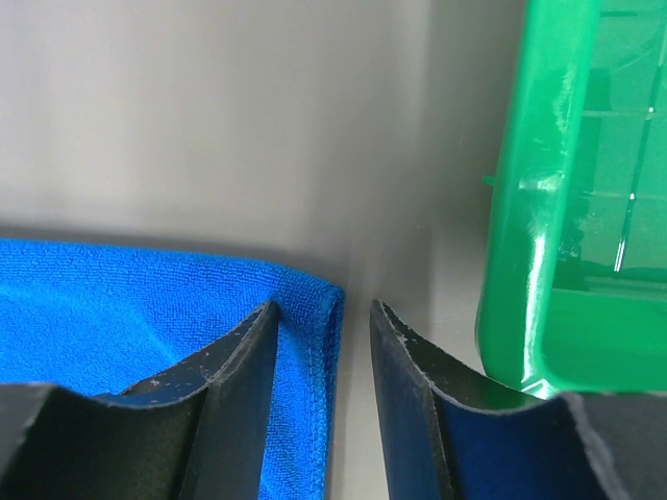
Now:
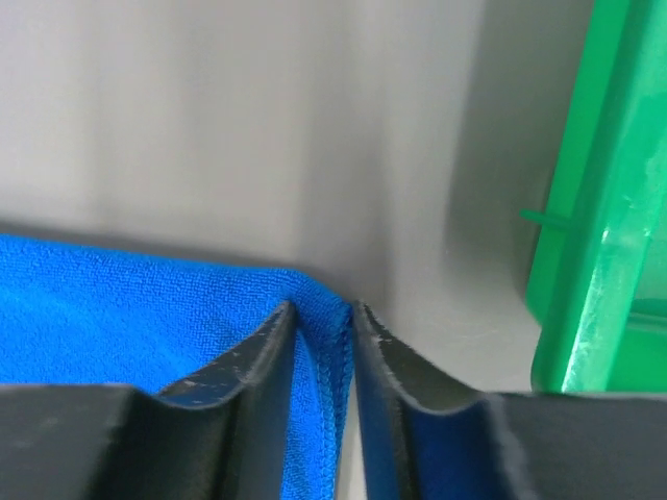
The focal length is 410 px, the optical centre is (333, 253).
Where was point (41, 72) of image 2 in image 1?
[37, 86]
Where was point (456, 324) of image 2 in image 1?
[433, 299]
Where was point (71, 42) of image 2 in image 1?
[59, 56]
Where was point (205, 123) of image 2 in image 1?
[179, 118]
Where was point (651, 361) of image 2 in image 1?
[629, 326]
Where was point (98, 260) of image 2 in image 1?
[93, 253]
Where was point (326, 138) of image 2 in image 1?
[289, 121]
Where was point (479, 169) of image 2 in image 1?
[441, 139]
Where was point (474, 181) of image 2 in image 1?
[437, 152]
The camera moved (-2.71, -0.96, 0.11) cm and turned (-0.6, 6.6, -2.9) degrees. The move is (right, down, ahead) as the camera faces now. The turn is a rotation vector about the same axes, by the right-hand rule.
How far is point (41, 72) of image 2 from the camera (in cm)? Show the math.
In image 1: (37, 86)
Lens distortion: small
With the camera's turn undone = (37, 86) rotated by (0.6, -6.6, 2.9) degrees = (-33, 47)
Parallax in x = -33 - 41 = -74 px
Pixels from centre = -33 - 333 = -366 px
Depth = (focal length * move right - pixels from centre * move ahead) / parallax = (410 * (-2.71) - (-366) * 0.11) / (-74) = (-1111.1 - (-40.26)) / (-74) = -1070.84 / (-74) = 14.5 cm
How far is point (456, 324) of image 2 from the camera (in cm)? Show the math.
In image 1: (433, 299)
Lens distortion: small
With the camera's turn undone = (433, 299) rotated by (0.6, -6.6, 2.9) degrees = (382, 297)
Parallax in x = 382 - 456 = -74 px
Pixels from centre = 382 - 333 = 49 px
Depth = (focal length * move right - pixels from centre * move ahead) / parallax = (410 * (-2.71) - 49 * 0.11) / (-74) = (-1111.1 - 5.39) / (-74) = -1116.49 / (-74) = 15.1 cm
